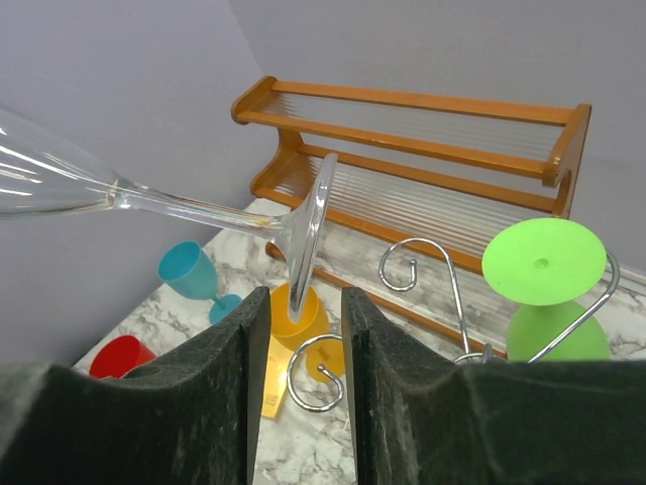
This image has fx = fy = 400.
- Please tell me the depth of pixel <68, 223> as seen from the camera. Answer in millimeters. Digits only.
= 747
- how far is pixel <120, 235> from pixel <225, 107> in real life
Answer in millimeters. Digits only.
= 358
- Distance to pixel <225, 107> exceeds distance to pixel <572, 25> by how much? Answer in millimeters. Digits only.
= 457
- Tell me the distance from the viewpoint to pixel <120, 235>. Answer in millimeters. Digits only.
= 825
